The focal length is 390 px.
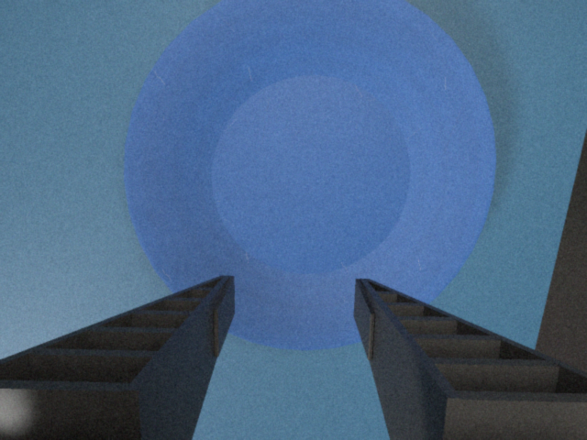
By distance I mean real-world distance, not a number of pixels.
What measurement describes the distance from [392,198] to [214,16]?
17.0cm

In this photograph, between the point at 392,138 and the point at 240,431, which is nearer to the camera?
the point at 392,138

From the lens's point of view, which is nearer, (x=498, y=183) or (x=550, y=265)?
(x=498, y=183)

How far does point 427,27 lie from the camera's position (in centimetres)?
24.4

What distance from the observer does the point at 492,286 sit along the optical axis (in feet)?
1.050

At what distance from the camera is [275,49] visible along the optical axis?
252mm

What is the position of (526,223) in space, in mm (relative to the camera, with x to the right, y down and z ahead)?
(185, 3, 308)

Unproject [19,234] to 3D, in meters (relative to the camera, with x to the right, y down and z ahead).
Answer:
(-0.195, 0.010, 0.278)

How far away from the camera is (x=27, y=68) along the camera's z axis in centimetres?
25.2

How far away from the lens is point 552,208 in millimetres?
307

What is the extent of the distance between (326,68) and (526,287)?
0.791ft

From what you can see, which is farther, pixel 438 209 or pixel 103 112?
pixel 438 209

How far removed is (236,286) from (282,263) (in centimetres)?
3.9

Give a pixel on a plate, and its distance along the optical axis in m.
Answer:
(309,161), 0.278 m

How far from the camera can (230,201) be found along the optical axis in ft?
0.920

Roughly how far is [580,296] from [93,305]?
1.461 m

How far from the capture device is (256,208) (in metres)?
0.283

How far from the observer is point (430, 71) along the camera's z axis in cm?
25.7
